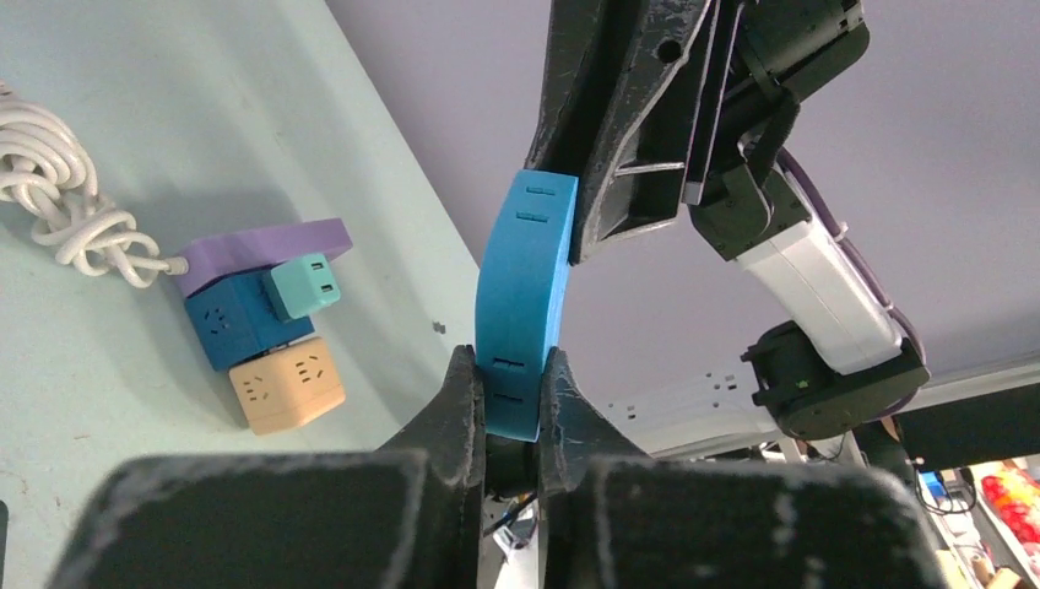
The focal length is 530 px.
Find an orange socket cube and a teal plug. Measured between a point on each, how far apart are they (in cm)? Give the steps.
Orange socket cube: at (287, 383), depth ~ 38.4 cm
Teal plug: at (301, 287), depth ~ 38.5 cm
Offset across the image ~ 7.1 cm
Depth offset = 38.5 - 38.4 = 0.1 cm
Distance = sqrt(offset across the image**2 + depth offset**2) = sqrt(7.1**2 + 0.1**2) = 7.1 cm
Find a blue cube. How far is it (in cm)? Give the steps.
Pixel: (239, 325)
Edges: (232, 277), (264, 351)
Apparent size = sqrt((264 - 232)**2 + (351 - 277)**2) = 81 px
Real size ~ 5.8 cm
Distance = focal length * real size / apparent size = 530 * 5.8 / 81 = 38.0 cm
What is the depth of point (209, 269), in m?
0.383
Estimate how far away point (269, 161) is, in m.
0.534
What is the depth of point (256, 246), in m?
0.417
